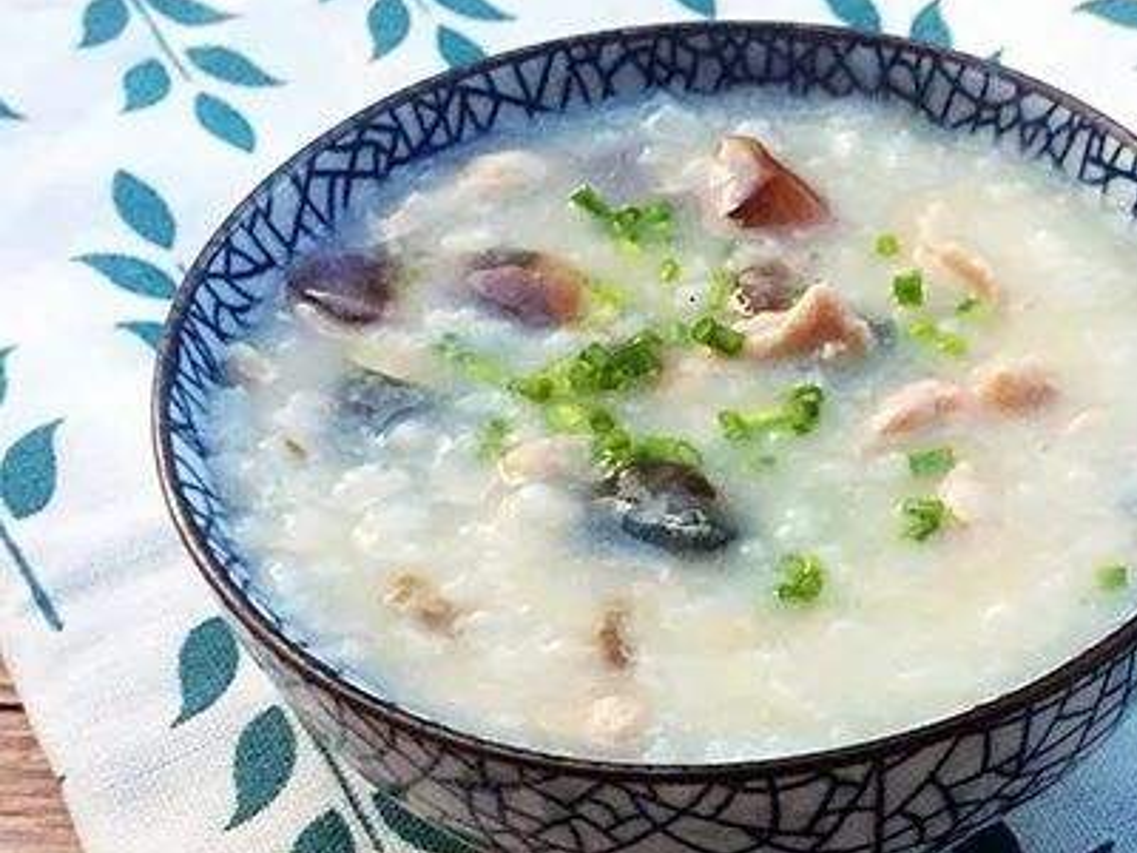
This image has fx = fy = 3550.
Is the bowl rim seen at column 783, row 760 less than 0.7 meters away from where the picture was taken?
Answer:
yes
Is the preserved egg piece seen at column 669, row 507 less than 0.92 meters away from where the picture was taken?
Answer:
yes
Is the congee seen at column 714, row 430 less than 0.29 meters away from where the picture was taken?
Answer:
no
